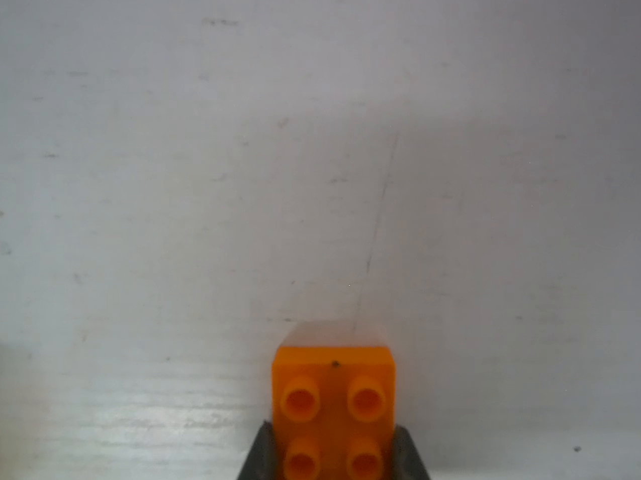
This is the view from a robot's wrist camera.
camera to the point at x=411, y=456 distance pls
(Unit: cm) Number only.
7.8
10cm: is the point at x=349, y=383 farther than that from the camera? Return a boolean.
false
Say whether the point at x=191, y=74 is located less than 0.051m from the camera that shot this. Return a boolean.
false
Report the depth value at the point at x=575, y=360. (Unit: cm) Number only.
9.6
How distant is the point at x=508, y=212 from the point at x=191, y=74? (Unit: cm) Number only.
8.8
